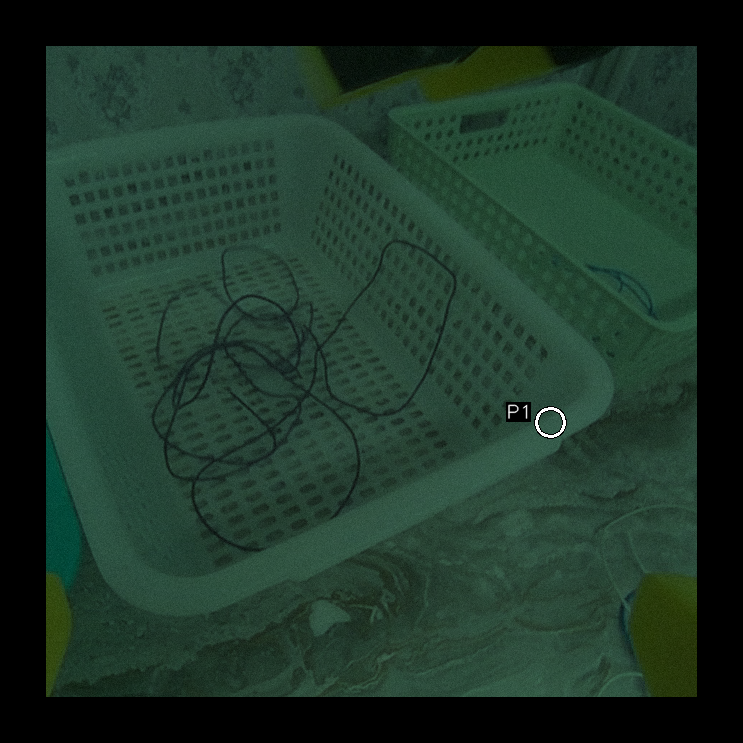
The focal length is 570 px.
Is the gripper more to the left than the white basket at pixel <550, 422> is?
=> Yes.
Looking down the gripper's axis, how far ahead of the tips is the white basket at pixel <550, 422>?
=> 17.1 cm.
